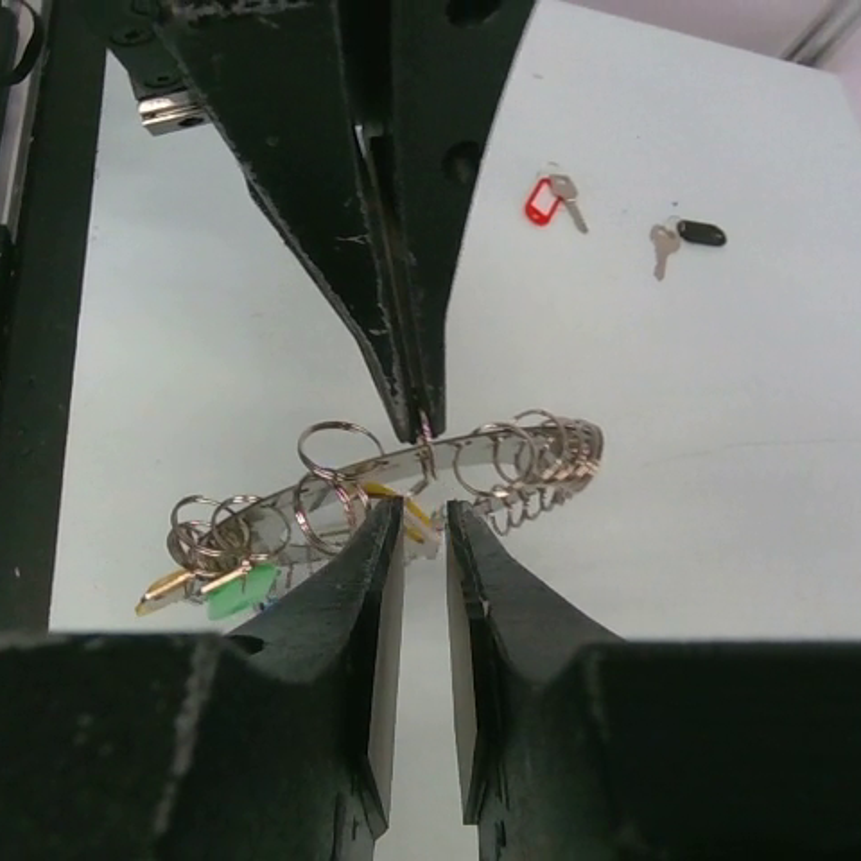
Prompt: What's the straight-line gap from fingertip to the red key seen at (537, 201) (centimeters)? Return JSON.
Response: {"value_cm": 42.9}

